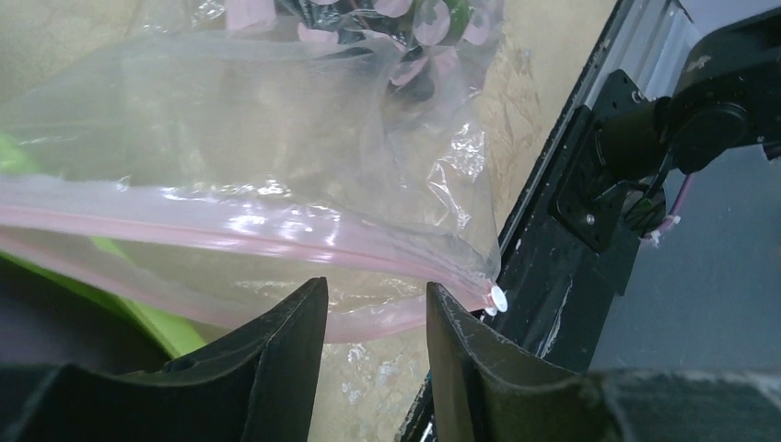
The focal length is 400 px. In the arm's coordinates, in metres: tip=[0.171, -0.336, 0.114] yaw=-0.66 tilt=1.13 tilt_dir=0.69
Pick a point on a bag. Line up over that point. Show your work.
Bag: pixel (215, 147)
Spot straight below the gripper: (311, 299)
Gap right in the picture ~ -0.061 m
Gap up in the picture ~ 0.084 m
Picture right, in the arm's axes = (cos(yaw), sin(yaw)) = (cos(-0.66), sin(-0.66)) = (0.790, -0.613)
Picture up, in the arm's axes = (-sin(yaw), cos(yaw)) = (0.613, 0.790)
Move = gap right * picture right + gap up * picture up = -0.061 * (0.790, -0.613) + 0.084 * (0.613, 0.790) = (0.003, 0.104) m
Goal = tip + move = (0.171, -0.336) + (0.003, 0.104) = (0.174, -0.232) m
Distance to move = sqrt(0.003**2 + 0.104**2) = 0.104 m
Lined up before the move (within 0.02 m)? 0.104 >= 0.02, so no
